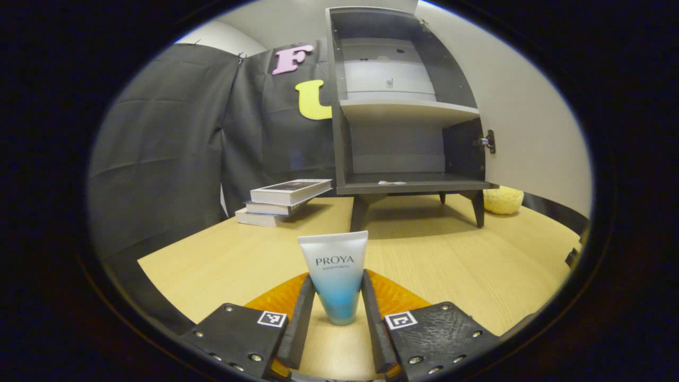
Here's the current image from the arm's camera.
| depth to point x=225, y=209 | 92 cm |
| depth to point x=461, y=95 | 32 cm |
| depth to point x=397, y=311 | 7 cm |
